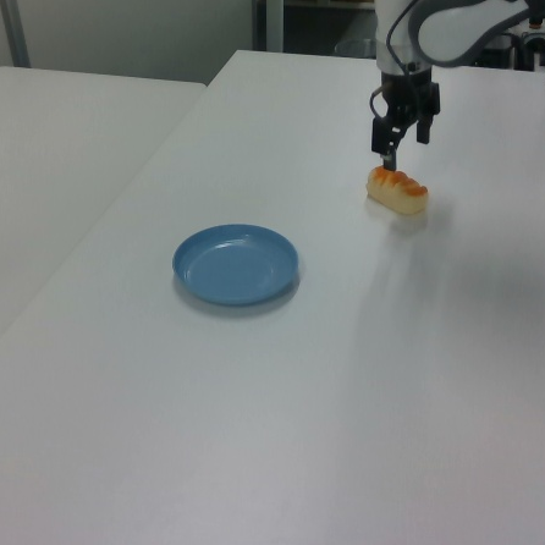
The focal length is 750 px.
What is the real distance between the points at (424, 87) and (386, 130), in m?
0.084
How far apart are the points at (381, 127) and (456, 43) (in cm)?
22.4
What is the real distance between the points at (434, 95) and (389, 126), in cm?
12.3
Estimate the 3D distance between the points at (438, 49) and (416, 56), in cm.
12.7
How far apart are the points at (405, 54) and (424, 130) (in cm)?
19.6
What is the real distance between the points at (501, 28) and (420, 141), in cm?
35.0
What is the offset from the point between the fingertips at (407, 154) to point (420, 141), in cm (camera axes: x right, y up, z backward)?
2.8, 2.5, -1.9
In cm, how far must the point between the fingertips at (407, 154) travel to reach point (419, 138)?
4.3
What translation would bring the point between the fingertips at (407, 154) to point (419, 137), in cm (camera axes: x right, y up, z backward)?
2.6, 3.1, -1.7
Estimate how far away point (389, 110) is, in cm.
116.9
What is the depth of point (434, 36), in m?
0.955
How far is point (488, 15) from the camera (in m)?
0.921
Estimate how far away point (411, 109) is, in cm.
118.0
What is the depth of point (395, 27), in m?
1.071
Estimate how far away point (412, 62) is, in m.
1.094
